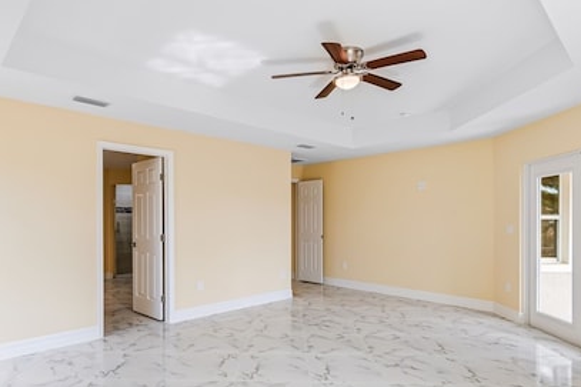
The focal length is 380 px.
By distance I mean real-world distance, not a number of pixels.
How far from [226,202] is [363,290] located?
319cm

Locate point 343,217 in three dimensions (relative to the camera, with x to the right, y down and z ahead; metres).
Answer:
(1.01, 0.50, 7.50)

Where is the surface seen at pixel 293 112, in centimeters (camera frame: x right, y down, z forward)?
(2, -104, 515)

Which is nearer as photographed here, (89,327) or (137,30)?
(137,30)

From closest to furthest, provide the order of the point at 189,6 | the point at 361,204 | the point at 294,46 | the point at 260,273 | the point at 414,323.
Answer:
1. the point at 189,6
2. the point at 294,46
3. the point at 414,323
4. the point at 260,273
5. the point at 361,204

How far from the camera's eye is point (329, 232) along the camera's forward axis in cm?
774

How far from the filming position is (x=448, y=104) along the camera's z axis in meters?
5.01

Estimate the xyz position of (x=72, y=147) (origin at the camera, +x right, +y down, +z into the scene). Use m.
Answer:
(-2.31, -0.47, 4.01)

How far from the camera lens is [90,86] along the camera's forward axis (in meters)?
3.37

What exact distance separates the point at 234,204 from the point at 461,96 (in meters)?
3.24

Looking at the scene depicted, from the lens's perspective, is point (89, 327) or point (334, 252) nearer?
point (89, 327)

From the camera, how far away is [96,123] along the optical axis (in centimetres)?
423

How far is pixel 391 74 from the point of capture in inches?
156

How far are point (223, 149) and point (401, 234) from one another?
10.9 feet

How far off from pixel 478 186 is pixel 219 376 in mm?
4610

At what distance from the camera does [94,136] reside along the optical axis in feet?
13.8

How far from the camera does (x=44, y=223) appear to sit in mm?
3761

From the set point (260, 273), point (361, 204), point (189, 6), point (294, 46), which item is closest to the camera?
point (189, 6)

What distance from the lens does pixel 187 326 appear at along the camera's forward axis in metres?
4.59

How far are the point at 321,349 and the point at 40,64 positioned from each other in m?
3.56

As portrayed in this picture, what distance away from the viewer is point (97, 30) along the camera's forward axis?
9.55 ft

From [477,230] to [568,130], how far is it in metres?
1.93

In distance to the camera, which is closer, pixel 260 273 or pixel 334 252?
pixel 260 273
